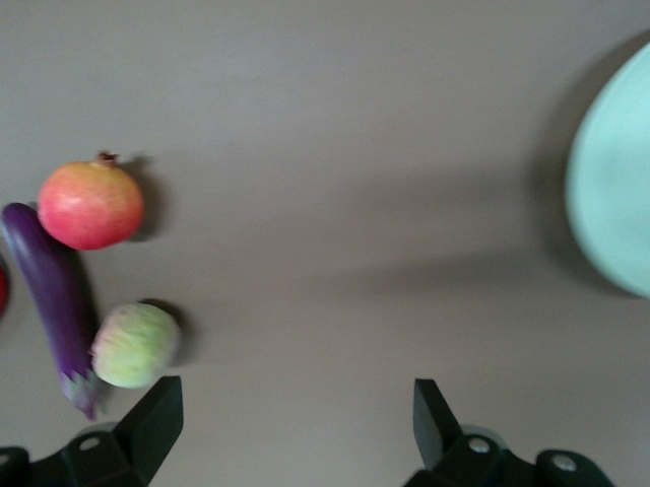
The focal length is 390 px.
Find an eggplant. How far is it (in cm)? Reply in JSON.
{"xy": [57, 304], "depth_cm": 37.7}
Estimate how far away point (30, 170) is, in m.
0.376
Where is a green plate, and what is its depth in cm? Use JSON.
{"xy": [613, 194], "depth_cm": 31.7}
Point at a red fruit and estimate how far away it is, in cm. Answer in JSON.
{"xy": [90, 203], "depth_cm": 30.9}
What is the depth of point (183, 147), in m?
0.354
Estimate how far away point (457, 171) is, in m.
0.334
